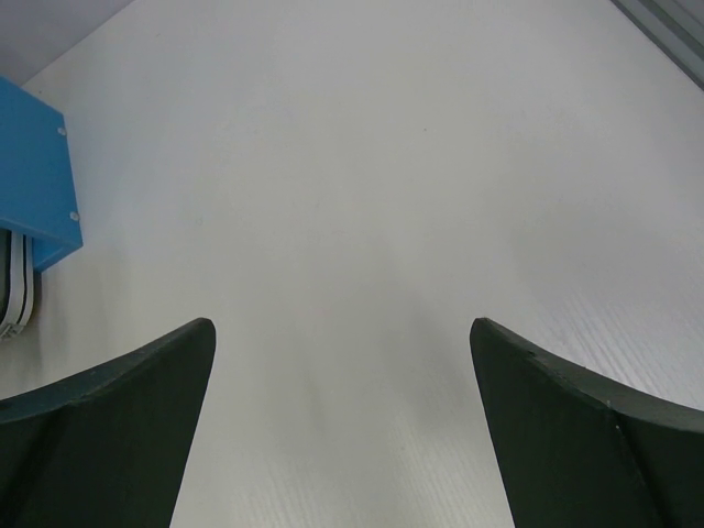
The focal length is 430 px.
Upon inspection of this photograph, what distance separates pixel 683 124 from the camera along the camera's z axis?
28.5 cm

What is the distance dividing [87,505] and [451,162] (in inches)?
12.26

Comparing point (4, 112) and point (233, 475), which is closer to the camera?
point (233, 475)

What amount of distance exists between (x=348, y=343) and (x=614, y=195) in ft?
0.695

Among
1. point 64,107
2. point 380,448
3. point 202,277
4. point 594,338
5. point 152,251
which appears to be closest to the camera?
point 594,338

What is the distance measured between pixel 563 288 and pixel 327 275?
0.562 feet

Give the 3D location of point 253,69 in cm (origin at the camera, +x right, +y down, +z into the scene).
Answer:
(-10.1, -20.2, 43.8)

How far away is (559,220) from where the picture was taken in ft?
0.971

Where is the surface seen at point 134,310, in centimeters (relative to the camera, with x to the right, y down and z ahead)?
(-20.5, 4.1, 40.5)

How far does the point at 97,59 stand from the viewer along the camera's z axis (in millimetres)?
536

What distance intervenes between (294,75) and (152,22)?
241 millimetres

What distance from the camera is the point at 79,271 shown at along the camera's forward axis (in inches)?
17.53

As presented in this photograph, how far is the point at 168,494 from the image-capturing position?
0.115m

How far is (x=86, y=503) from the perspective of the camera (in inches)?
3.20

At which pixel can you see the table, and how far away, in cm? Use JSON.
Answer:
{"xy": [363, 165], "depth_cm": 36.2}

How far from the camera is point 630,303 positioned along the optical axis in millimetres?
268

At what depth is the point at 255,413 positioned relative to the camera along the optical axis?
1.098 ft

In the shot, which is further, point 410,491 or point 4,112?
point 4,112
